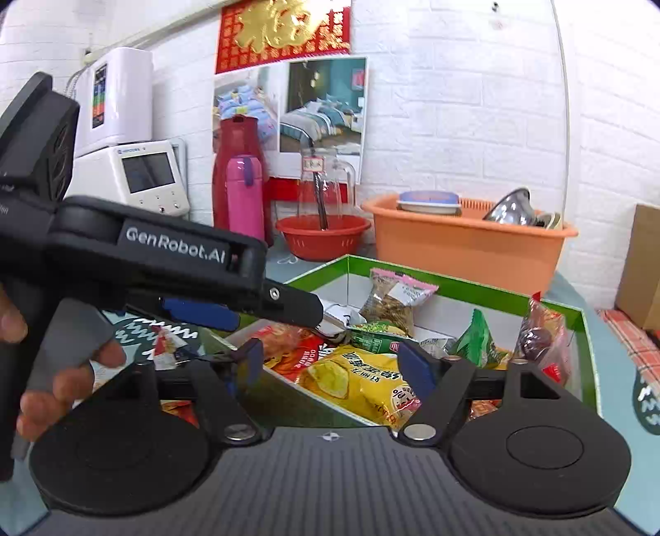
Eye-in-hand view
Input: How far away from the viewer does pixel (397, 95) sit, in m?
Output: Approx. 0.55 m
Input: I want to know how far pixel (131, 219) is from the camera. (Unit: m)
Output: Approx. 0.08 m
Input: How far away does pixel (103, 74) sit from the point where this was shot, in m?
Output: Approx. 0.51 m
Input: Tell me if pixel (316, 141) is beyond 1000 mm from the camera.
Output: No
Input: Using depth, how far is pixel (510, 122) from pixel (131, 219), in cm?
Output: Approx. 65 cm
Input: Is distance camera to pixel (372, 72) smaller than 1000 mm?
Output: Yes
